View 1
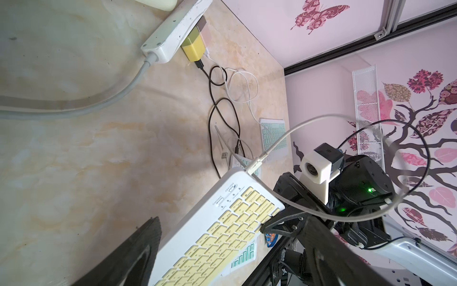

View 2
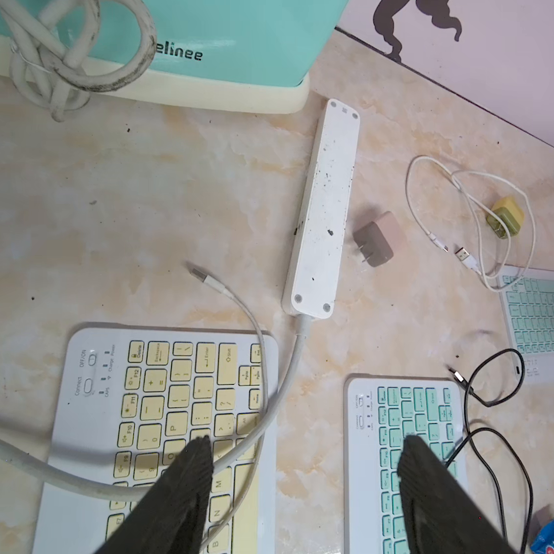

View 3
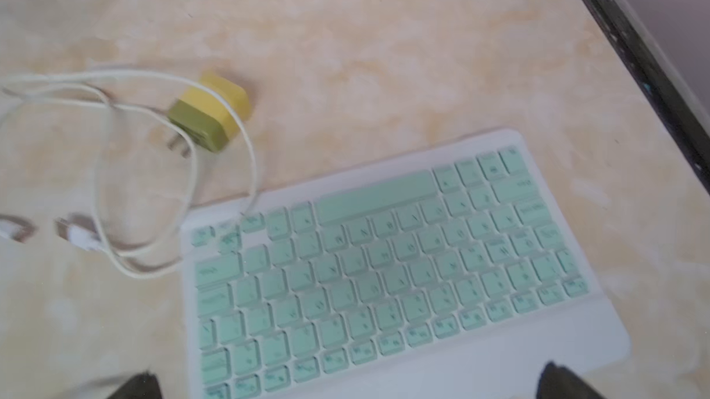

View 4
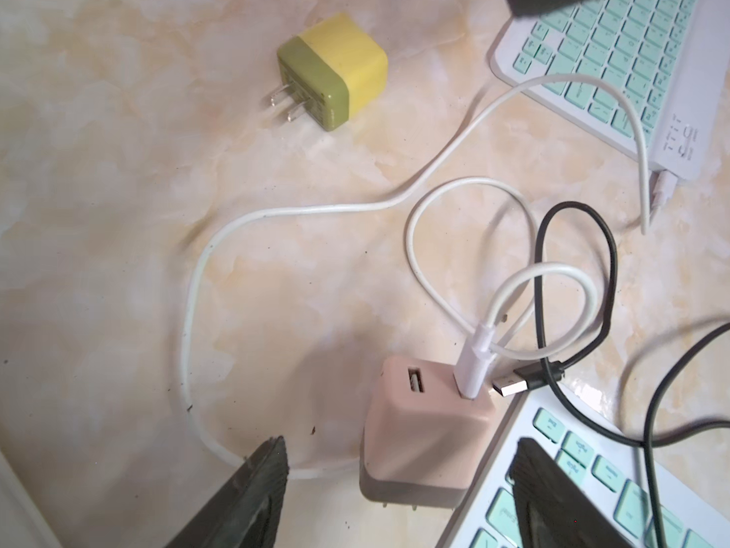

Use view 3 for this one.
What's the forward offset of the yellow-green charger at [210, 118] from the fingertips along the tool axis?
The yellow-green charger at [210, 118]: 204 mm.
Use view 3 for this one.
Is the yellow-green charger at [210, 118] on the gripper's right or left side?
Should be left.
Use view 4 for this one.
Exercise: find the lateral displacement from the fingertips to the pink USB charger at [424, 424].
10 mm right to line up with the pink USB charger at [424, 424].
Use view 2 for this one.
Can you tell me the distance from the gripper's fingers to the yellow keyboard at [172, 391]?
approx 172 mm
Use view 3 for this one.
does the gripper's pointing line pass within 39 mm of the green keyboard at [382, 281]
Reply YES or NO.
NO
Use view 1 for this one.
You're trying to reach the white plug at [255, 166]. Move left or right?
Right, judging by the image.
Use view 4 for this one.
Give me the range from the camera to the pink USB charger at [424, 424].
111 mm, roughly.
